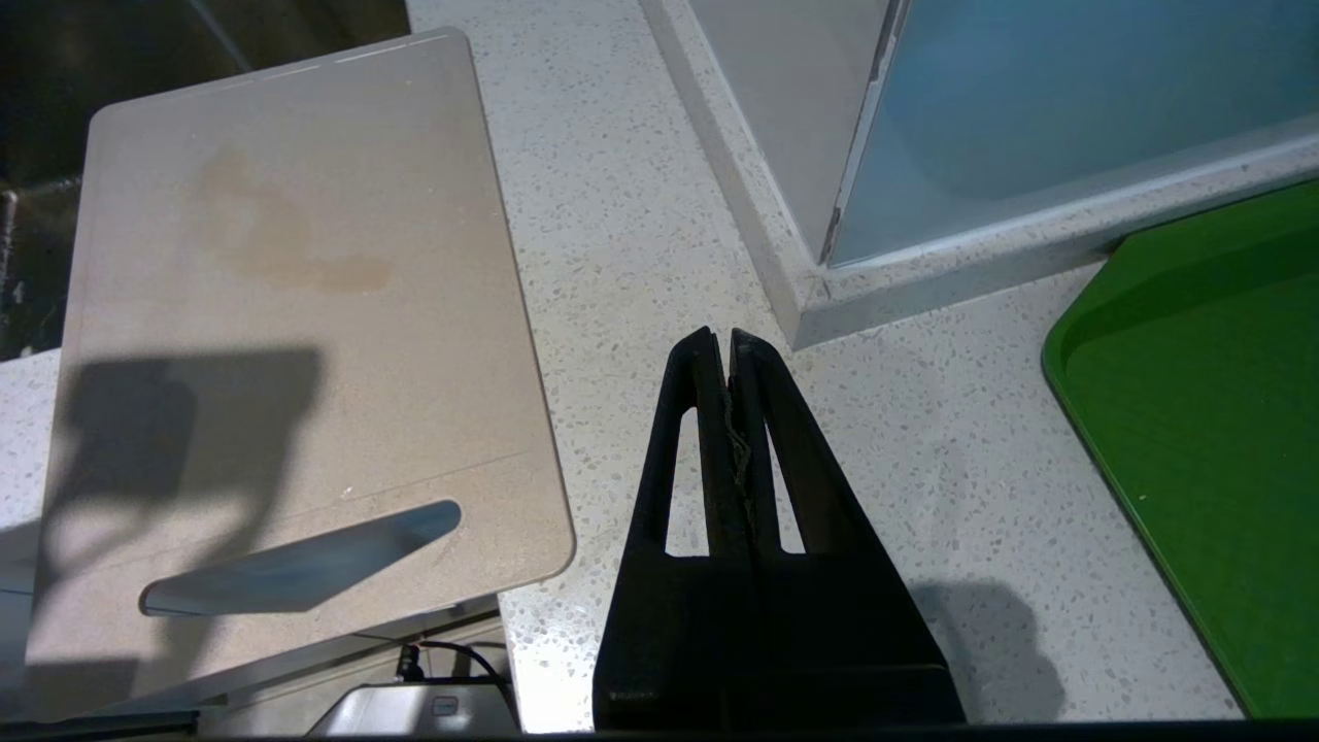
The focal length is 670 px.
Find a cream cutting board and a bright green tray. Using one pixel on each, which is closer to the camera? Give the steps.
Cream cutting board: at (289, 309), depth ≈ 39.8 cm
Bright green tray: at (1205, 411), depth ≈ 34.2 cm
Comparison: 34.2 < 39.8
Closer: bright green tray
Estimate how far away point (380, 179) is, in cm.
43.5
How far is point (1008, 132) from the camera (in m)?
0.275
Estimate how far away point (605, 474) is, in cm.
34.7
